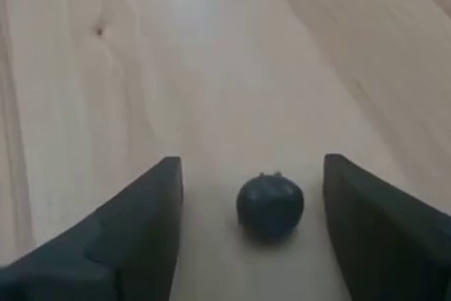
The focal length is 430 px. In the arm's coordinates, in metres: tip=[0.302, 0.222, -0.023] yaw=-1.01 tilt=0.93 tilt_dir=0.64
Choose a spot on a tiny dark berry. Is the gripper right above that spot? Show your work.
Tiny dark berry: pixel (270, 206)
Going straight down, the gripper lands at: (261, 177)
Gap right in the picture ≈ 0.001 m
Gap up in the picture ≈ -0.014 m
Picture right, in the arm's axes = (cos(yaw), sin(yaw)) = (cos(-1.01), sin(-1.01)) = (0.532, -0.847)
Picture up, in the arm's axes = (-sin(yaw), cos(yaw)) = (0.847, 0.532)
Move = gap right × picture right + gap up × picture up = 0.001 × (0.532, -0.847) + (-0.014) × (0.847, 0.532) = (-0.011, -0.008) m
Goal = tip + move = (0.302, 0.222) + (-0.011, -0.008) = (0.291, 0.214) m
Distance to move = √((-0.011)² + (-0.008)²) = 0.014 m
Lined up (within 0.02 m)? 0.014 < 0.02, so yes
